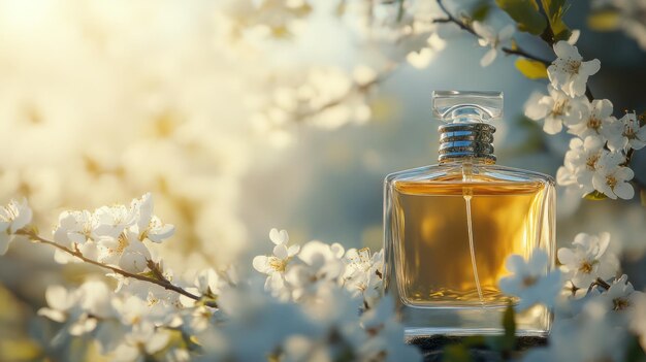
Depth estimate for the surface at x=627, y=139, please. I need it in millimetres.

565 millimetres.

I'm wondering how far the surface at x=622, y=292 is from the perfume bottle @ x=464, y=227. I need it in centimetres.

~7.2 centimetres

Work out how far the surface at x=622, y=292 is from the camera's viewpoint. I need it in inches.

Somewhere near 21.6 inches.

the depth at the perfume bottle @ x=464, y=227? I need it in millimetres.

Close to 558 millimetres.

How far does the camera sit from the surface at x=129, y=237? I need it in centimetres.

I'd estimate 51.9 centimetres.

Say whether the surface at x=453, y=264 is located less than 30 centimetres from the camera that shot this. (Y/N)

N

